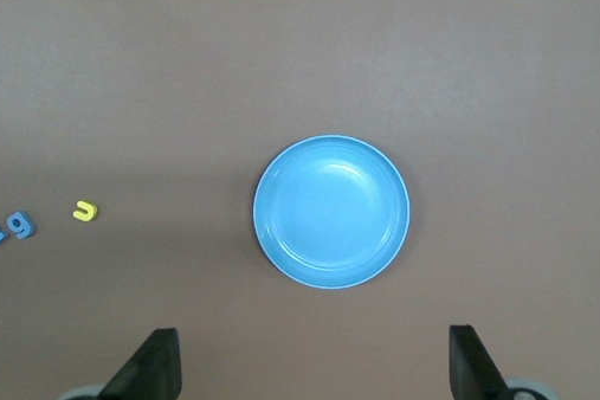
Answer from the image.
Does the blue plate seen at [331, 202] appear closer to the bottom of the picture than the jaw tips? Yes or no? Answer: no
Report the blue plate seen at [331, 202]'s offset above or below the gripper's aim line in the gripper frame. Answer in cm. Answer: down 3.8cm
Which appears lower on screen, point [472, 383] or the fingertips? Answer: point [472, 383]
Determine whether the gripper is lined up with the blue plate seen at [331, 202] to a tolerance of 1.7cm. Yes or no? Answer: no
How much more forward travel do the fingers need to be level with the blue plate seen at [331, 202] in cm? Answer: around 43.1cm
